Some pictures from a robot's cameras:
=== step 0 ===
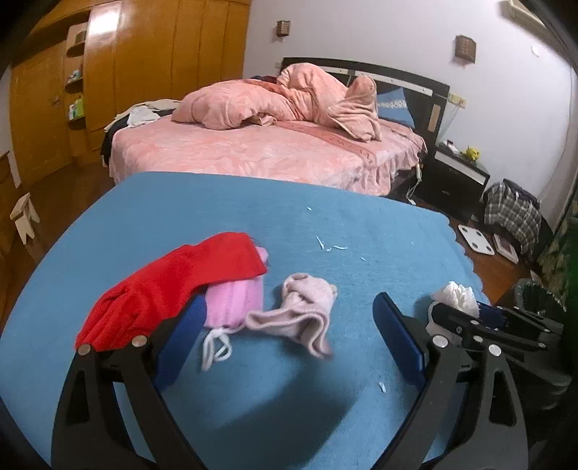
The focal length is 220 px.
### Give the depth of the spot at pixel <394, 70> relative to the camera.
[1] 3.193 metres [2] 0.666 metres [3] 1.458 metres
[3]

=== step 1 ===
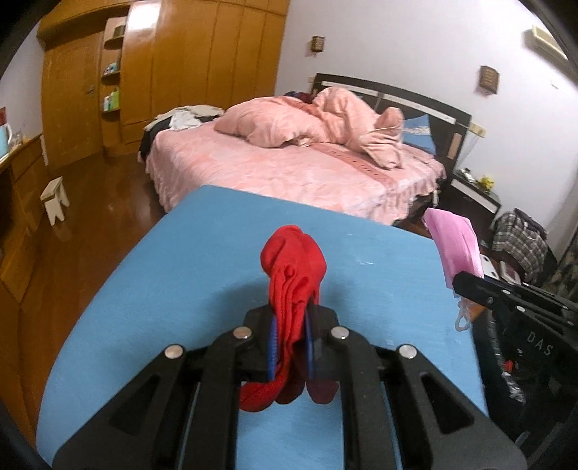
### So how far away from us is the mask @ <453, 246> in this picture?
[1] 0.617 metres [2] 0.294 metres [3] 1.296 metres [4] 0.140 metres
[4]

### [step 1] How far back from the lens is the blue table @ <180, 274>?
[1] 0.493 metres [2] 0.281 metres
[2]

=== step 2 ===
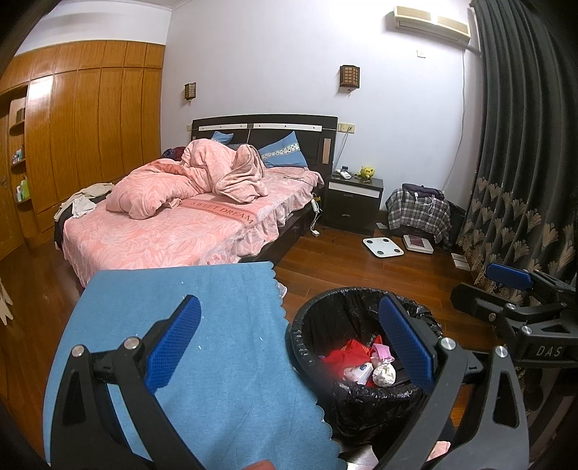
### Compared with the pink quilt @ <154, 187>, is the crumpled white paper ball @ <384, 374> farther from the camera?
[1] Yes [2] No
[2]

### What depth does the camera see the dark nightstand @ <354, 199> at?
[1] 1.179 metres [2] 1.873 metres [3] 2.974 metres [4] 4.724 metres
[2]

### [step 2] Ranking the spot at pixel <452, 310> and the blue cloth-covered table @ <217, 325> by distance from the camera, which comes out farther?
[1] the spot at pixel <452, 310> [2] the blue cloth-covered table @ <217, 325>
[1]

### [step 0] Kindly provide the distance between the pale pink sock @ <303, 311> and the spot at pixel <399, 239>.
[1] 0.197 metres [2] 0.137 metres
[1]

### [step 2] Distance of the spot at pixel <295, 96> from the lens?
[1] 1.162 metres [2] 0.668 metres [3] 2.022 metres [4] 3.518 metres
[3]

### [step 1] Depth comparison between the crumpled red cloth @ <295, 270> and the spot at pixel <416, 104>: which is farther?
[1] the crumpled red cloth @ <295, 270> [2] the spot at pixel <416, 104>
[2]

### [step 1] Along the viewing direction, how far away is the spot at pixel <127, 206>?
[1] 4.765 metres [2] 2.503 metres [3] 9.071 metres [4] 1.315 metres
[4]

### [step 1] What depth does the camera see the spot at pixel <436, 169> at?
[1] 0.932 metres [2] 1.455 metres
[2]

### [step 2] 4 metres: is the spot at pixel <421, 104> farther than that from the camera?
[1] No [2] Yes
[1]

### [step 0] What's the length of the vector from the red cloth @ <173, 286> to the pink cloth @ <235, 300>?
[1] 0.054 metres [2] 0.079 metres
[1]

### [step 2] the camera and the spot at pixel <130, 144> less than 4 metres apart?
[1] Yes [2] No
[1]

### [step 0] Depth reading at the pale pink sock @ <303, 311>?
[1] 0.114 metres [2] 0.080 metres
[1]

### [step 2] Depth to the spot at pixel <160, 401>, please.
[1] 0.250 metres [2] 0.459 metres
[1]

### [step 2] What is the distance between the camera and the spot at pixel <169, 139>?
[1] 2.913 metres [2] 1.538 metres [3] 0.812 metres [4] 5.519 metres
[1]

